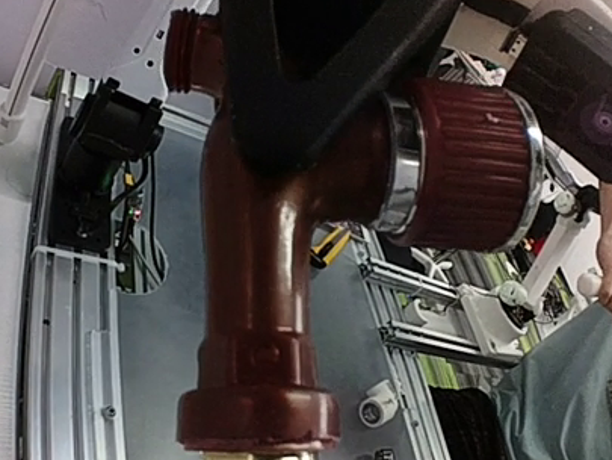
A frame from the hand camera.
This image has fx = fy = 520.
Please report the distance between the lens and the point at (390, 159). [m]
0.089 metres
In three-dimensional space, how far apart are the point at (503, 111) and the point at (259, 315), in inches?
2.4 inches
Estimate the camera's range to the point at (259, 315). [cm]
7.1 centimetres
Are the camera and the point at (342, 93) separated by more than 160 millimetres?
no
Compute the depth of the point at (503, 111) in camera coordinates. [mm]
94 millimetres
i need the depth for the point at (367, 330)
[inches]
29.5 inches
